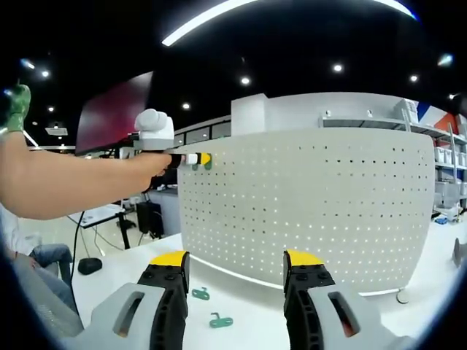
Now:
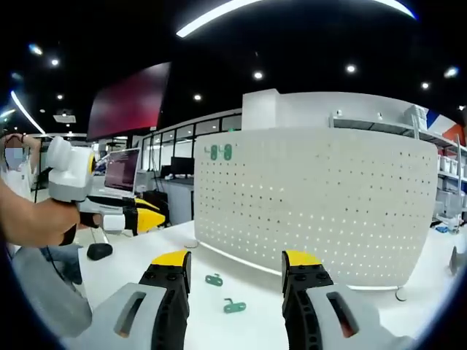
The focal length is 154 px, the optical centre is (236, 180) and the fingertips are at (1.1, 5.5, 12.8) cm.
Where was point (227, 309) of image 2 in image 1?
[213, 324]
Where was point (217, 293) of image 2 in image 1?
[204, 307]
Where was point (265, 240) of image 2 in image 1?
[253, 251]
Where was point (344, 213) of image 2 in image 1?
[339, 218]
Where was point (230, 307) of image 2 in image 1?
[216, 322]
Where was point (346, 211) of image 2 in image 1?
[341, 215]
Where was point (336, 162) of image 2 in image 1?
[328, 164]
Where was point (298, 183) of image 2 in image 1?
[289, 189]
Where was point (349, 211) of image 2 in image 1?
[344, 216]
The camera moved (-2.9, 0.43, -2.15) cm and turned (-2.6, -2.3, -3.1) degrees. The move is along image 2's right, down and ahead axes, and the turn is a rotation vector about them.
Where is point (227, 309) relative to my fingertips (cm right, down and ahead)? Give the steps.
Same point in image 1: (213, 324)
Lens distortion: too large to triangulate
Depth by eye ~ 21.5 cm
Right of the camera ~ -1.6 cm
Down from the camera ~ 24.3 cm
Offset = (right, down, depth) - fingertips = (-1.6, 24.3, 21.5) - (1.1, 5.5, 12.8) = (-2.7, 18.8, 8.7) cm
Between the fingers? no
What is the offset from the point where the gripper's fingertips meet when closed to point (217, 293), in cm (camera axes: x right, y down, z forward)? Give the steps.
Same point in image 1: (204, 307)
Lens distortion: too large to triangulate
Depth by eye ~ 27.2 cm
Right of the camera ~ -4.1 cm
Down from the camera ~ 25.0 cm
Offset = (right, down, depth) - fingertips = (-4.1, 25.0, 27.2) - (1.1, 5.5, 12.8) = (-5.2, 19.5, 14.4) cm
Between the fingers? no
